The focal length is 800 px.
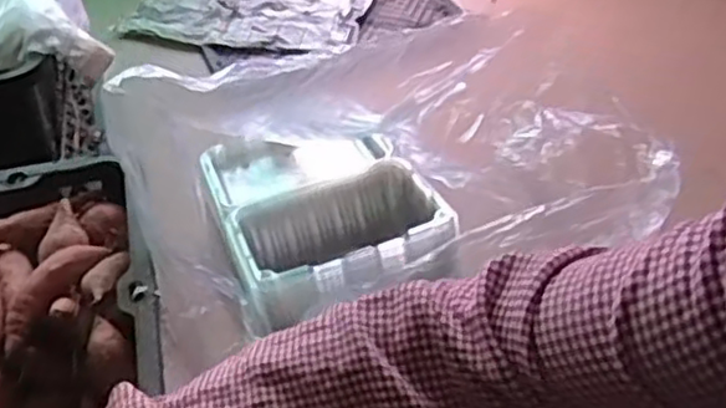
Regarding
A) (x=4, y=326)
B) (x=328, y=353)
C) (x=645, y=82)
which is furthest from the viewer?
(x=645, y=82)

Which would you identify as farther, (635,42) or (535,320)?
(635,42)

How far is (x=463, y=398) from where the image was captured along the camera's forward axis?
371 millimetres

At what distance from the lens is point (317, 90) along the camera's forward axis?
76.9cm

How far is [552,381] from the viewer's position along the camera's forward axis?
335 millimetres

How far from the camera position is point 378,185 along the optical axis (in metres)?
0.73

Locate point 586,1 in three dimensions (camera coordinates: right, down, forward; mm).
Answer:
(391, -355, 1471)

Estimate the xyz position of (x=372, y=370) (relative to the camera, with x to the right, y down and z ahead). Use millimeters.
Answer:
(4, 78, 376)

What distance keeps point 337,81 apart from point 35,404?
39.6cm

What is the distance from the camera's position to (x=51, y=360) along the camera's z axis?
60.3 cm

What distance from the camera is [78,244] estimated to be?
2.066 feet

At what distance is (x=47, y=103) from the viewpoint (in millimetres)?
905

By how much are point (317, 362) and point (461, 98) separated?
1.332 feet

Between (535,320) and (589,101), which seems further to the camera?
(589,101)

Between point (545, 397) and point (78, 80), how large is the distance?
734 millimetres

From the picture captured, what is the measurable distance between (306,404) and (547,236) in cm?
26.7

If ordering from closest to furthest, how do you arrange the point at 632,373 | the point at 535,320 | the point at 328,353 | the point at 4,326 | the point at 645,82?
1. the point at 632,373
2. the point at 535,320
3. the point at 328,353
4. the point at 4,326
5. the point at 645,82

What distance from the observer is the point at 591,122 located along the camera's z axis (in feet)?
2.25

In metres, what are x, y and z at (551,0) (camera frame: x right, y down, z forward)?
(0.332, -0.361, 1.478)

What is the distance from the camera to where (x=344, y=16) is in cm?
149.4

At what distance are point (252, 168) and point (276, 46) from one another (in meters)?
0.70

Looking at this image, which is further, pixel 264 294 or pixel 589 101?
pixel 589 101

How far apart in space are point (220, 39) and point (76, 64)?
62.2 centimetres
